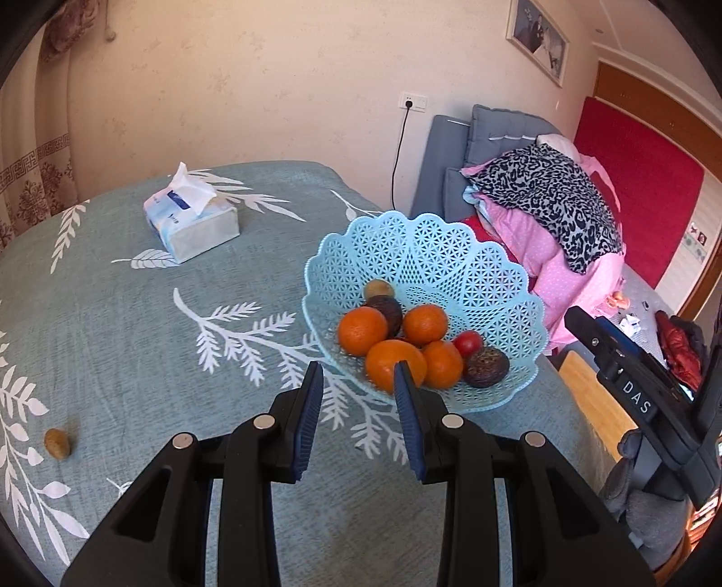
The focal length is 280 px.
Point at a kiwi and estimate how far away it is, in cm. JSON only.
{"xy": [378, 288], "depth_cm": 25.5}
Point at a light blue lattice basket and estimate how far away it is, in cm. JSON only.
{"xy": [429, 253], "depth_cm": 29.8}
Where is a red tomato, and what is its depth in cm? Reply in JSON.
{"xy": [468, 343], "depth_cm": 22.2}
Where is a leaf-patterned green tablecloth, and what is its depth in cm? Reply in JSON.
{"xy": [136, 316], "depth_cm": 20.6}
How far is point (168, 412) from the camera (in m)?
0.16
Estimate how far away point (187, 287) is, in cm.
24.5
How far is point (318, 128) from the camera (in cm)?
102.3
